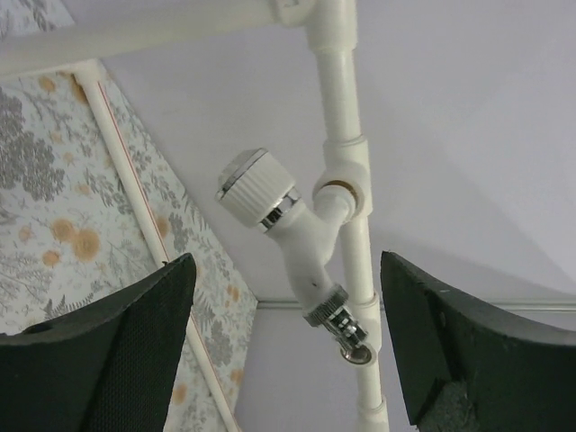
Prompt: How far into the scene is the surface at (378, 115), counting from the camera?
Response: Approximately 55.9 cm.

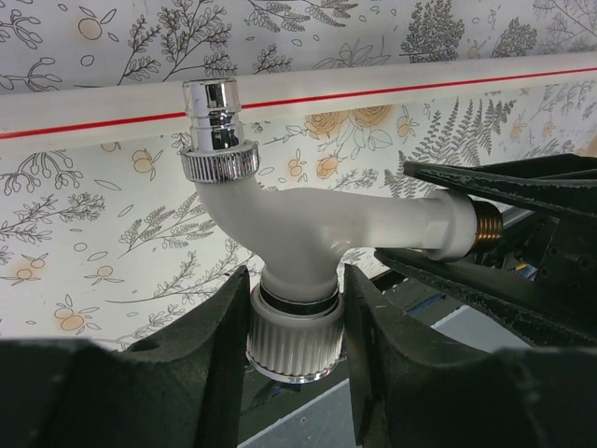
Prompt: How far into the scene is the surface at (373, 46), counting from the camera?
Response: Approximately 23.9 cm.

